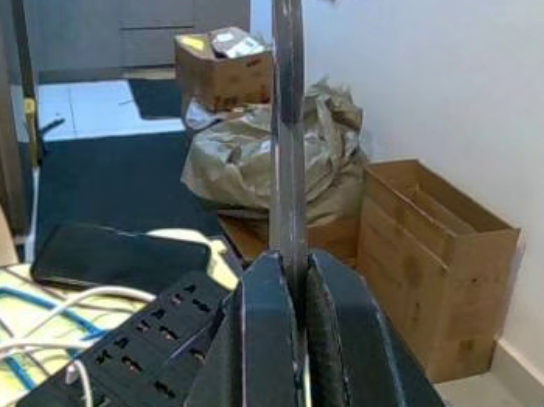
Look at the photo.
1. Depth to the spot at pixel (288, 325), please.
About 0.084 m
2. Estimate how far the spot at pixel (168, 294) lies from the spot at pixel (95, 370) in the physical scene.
About 0.098 m
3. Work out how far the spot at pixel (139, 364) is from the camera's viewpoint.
About 0.433 m
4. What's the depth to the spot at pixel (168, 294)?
About 0.497 m
